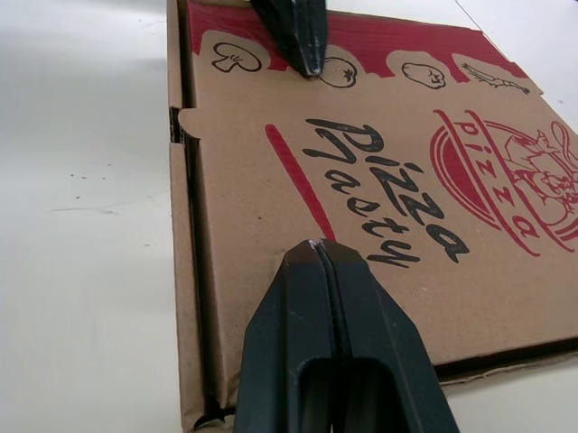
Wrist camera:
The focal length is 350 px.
* **the lid at 270,207 depth from viewpoint:** 11.4 cm.
* **the surface at 472,253 z-depth:** 12.0 cm.
* **the surface at 213,83 ↔ the lid at 270,207 distance:** 6.3 cm.
* **the surface at 222,29 range from camera:** 16.5 cm.
* **the surface at 213,83 distance from lens:** 14.2 cm.
* **depth to the surface at 324,217:** 11.7 cm.
